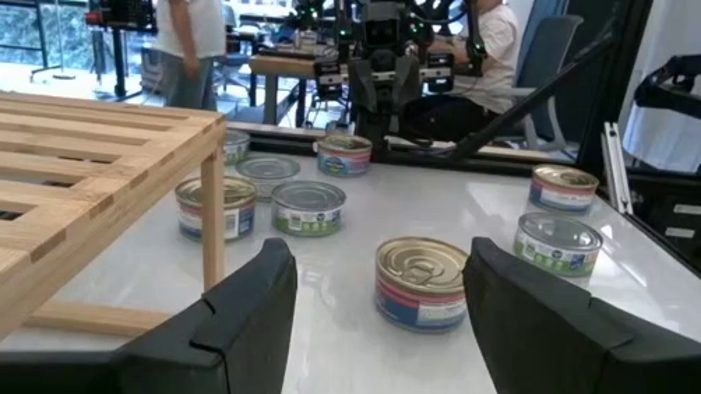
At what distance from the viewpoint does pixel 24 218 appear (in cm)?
13.8

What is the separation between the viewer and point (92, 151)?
20.2cm

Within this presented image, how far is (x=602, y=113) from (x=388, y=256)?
1.689 feet

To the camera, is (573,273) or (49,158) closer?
(49,158)

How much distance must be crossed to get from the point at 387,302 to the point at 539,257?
15.6 centimetres

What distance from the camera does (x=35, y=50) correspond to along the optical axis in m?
3.310

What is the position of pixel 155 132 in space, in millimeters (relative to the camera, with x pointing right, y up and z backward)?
(-106, 35, -241)

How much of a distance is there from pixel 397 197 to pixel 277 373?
0.430 metres

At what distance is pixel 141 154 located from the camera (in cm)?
20.5

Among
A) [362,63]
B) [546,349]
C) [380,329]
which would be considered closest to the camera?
[546,349]

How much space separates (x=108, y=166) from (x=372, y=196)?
0.346m

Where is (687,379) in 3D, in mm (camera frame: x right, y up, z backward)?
(34, -19, -47)

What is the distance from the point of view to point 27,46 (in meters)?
3.295

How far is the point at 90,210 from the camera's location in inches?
5.91

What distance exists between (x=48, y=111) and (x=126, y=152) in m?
0.090

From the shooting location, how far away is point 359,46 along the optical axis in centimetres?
55.2

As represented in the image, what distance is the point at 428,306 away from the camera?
0.330m

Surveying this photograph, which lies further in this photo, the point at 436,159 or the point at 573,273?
the point at 436,159

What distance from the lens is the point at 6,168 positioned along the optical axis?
6.81 inches

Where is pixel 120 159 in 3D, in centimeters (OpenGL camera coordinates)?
(-10.1, 1.6, -19.4)

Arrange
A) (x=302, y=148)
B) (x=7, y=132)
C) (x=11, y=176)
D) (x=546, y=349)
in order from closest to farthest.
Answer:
(x=546, y=349)
(x=11, y=176)
(x=7, y=132)
(x=302, y=148)

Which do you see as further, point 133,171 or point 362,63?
point 362,63

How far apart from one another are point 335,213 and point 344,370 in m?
0.190
